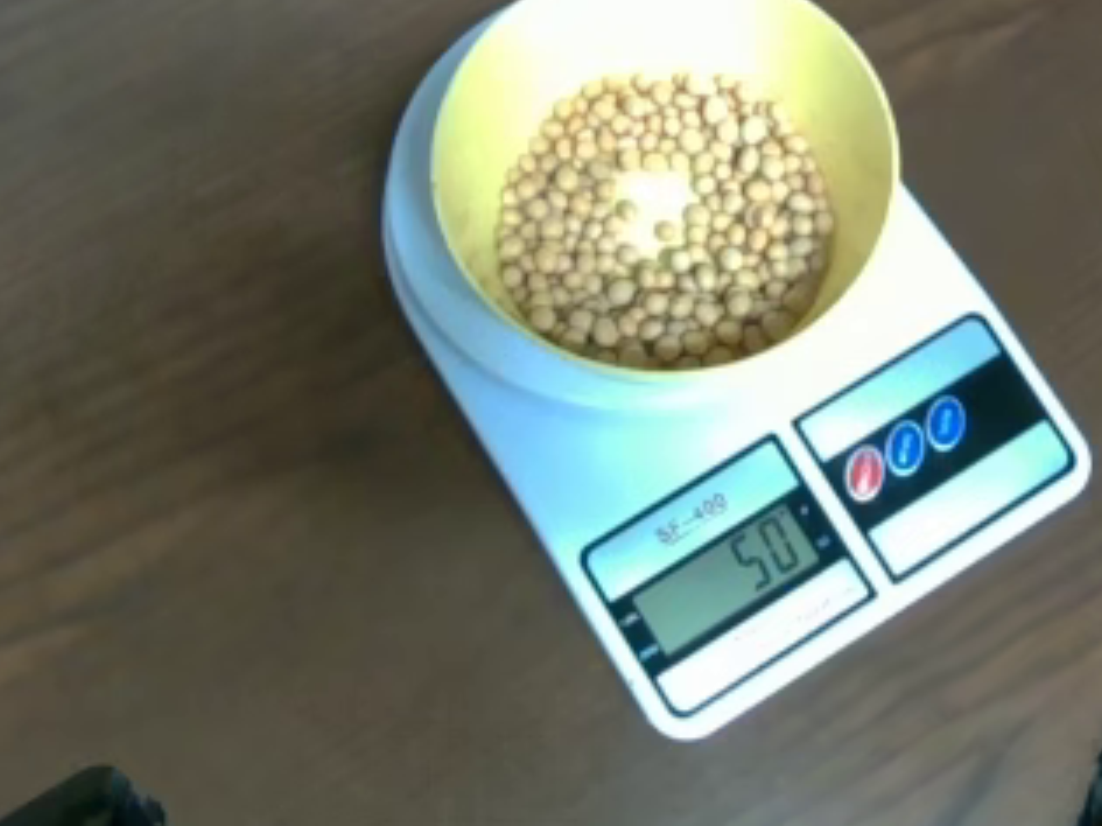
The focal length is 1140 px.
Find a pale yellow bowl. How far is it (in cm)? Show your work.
Location: (659, 12)
Endpoints: (463, 66), (863, 266)
Apparent size = sqrt((863 - 463)^2 + (266 - 66)^2) = 447 px
Real size: about 11.8 cm
Depth = focal length * real size / apparent size = 1140 * 11.8 / 447 = 30.1 cm
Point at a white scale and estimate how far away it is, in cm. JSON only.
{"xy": [767, 502], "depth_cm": 32.7}
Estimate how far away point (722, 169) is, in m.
0.324
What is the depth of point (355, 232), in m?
0.375
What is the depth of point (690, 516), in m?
0.325
